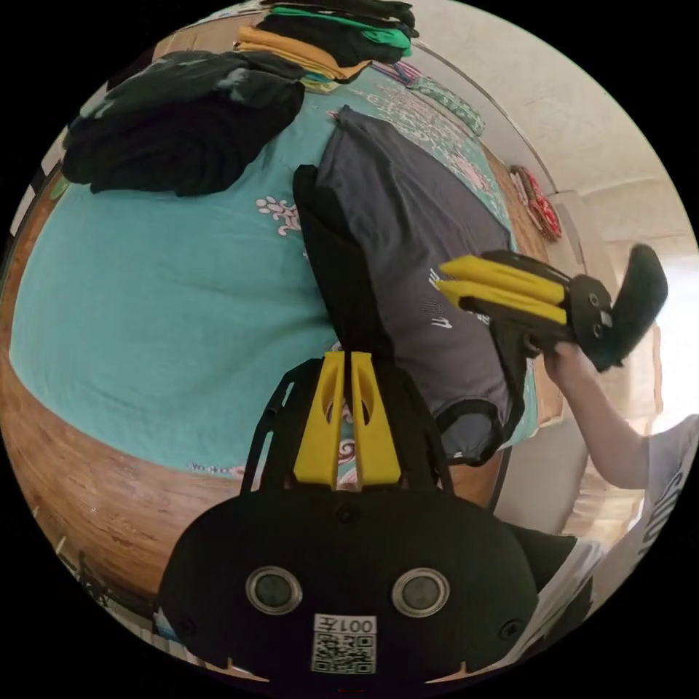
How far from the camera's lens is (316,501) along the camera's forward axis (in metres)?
0.049
